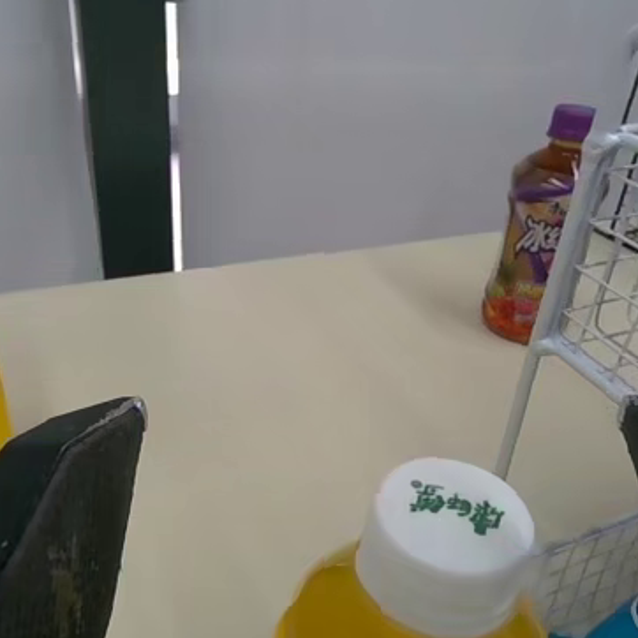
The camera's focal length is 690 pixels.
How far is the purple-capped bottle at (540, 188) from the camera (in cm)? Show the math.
Physical size ≈ 15.4 cm
Endpoints: (500, 335), (563, 105)
Apparent size = √((563 - 500)² + (335 - 105)²) = 238 px
Distance = focal length × physical size / apparent size = 690 × 15.4 / 238 = 44.6 cm
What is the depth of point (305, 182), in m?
0.725
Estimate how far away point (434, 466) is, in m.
0.131
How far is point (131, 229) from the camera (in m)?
0.659
